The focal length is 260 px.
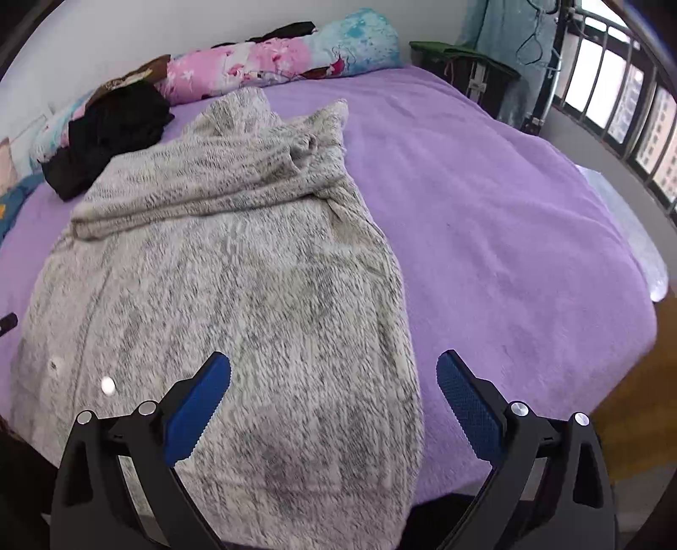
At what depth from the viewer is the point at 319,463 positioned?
5.47 inches

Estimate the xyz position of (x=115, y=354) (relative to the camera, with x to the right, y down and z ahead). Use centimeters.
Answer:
(-19.6, 6.5, 16.6)

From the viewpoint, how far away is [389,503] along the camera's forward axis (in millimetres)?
124

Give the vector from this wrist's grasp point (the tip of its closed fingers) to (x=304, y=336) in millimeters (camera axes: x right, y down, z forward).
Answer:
(-21, 1, 52)

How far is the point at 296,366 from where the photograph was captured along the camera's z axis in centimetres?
17.4

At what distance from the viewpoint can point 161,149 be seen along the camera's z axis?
1.035 feet

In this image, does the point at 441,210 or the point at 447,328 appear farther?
the point at 441,210

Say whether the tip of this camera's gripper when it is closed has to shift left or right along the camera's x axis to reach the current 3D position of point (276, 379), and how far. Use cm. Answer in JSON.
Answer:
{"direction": "left", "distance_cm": 4.1}

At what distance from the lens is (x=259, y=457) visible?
0.458 ft

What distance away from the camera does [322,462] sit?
140 millimetres

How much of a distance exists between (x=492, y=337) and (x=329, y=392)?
144 millimetres

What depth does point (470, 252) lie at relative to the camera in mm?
244

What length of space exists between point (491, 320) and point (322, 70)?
2.911ft

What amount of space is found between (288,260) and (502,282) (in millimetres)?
205

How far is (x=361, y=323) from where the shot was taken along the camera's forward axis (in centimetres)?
18.1

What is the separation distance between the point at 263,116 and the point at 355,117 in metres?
0.18

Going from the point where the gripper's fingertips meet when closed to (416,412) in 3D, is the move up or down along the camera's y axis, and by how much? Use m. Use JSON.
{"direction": "down", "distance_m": 0.050}

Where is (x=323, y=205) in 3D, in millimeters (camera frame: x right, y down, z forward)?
(-10, -78, 259)

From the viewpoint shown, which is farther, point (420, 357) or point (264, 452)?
point (420, 357)

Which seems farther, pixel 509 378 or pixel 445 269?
pixel 445 269

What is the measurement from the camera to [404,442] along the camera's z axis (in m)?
0.14

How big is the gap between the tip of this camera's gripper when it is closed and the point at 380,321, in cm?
6.1

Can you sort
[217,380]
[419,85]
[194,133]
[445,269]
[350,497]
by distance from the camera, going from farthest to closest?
1. [419,85]
2. [194,133]
3. [445,269]
4. [350,497]
5. [217,380]

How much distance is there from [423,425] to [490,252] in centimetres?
18.9

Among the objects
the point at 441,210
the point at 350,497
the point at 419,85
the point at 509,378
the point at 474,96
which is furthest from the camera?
the point at 474,96

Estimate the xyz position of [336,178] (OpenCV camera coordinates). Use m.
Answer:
(0.003, -0.108, 0.258)

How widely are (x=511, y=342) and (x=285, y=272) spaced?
0.675ft
